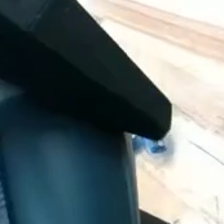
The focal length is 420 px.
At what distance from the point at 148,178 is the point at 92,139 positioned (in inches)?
9.26

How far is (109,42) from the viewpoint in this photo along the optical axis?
88mm

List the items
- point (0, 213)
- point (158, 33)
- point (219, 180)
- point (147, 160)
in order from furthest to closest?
point (158, 33) > point (147, 160) > point (219, 180) > point (0, 213)

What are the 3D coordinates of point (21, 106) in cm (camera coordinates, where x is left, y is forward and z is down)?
(1.7, 7.9, -0.1)

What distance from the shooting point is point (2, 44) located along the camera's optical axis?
2.83 inches

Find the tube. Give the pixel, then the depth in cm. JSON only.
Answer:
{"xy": [39, 218], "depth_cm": 6.8}

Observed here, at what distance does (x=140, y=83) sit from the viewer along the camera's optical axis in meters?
0.09

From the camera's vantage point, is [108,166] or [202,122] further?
[202,122]

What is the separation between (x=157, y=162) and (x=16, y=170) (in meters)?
0.25

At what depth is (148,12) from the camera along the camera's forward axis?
0.40 m

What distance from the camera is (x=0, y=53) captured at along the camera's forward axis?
0.238ft

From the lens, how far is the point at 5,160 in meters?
0.07

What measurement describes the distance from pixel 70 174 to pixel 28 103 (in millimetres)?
17

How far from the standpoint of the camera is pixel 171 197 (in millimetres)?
291

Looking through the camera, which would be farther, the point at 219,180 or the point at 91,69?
the point at 219,180

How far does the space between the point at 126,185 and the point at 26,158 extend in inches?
0.74

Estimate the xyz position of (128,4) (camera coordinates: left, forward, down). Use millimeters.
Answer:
(-13, 423, -101)

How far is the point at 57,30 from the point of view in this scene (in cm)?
7.6
